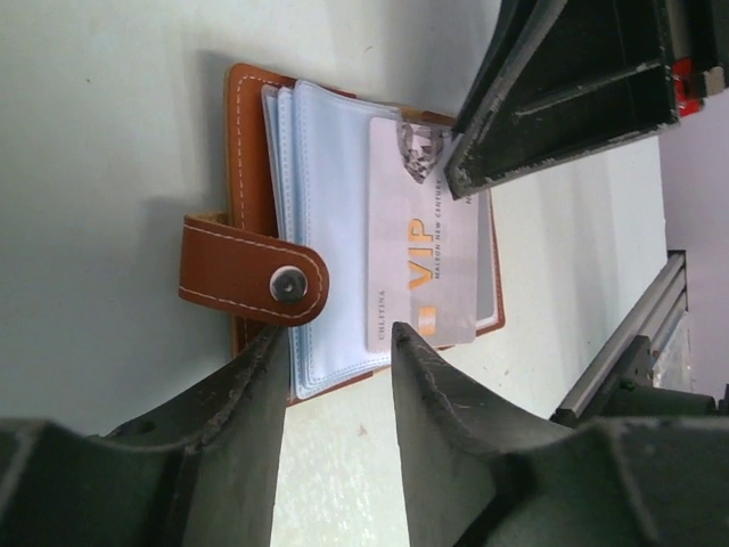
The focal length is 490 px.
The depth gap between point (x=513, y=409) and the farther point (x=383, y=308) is 10 centimetres.
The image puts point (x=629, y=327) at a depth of 44 centimetres.
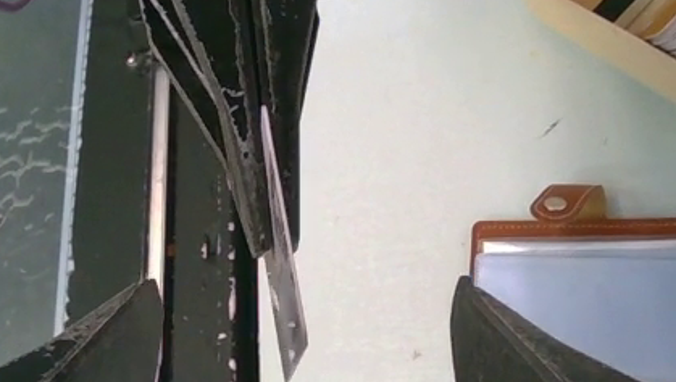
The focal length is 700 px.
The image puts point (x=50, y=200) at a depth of 46 centimetres.
